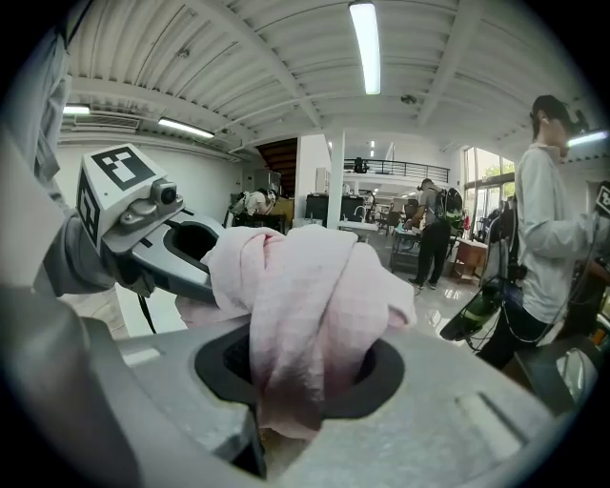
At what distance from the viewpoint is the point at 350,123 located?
2.190 metres

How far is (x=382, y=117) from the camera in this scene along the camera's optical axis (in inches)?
76.45

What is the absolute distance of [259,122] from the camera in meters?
2.551

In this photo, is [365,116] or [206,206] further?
[206,206]

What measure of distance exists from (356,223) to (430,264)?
1.418 m

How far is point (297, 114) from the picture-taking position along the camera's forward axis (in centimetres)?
228.6

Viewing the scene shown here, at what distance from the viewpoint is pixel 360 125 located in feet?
7.015

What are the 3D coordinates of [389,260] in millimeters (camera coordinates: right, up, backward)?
(1891, -423, -2814)

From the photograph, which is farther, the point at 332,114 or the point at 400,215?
the point at 400,215

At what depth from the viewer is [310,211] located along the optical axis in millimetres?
3200

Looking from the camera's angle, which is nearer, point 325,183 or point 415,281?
point 415,281

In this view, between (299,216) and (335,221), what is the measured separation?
95.8 cm

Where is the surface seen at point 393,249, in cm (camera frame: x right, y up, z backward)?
(176.4, -15.8, -250.4)

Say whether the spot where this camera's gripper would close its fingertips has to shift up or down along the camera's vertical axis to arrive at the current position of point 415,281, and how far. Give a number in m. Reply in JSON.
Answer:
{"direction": "down", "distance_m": 0.583}

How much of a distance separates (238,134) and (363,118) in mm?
2726

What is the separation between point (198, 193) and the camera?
3.476 m

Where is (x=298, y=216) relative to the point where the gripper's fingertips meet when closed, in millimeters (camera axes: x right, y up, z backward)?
(-59, 624, -3251)

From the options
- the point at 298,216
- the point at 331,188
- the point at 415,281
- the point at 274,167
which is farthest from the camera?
the point at 274,167

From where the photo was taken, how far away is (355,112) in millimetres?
2055

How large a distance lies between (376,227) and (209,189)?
177.17 inches

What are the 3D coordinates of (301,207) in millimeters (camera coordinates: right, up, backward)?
(2, 812, -3408)

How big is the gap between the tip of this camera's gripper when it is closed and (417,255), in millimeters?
3095

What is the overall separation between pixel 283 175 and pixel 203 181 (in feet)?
7.989

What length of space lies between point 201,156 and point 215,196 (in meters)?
1.266

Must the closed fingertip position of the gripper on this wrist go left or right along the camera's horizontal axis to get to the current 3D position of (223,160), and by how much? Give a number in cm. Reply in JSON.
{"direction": "left", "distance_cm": 249.4}

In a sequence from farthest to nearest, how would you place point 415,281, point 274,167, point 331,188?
point 274,167 > point 331,188 > point 415,281

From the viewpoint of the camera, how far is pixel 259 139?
2995mm
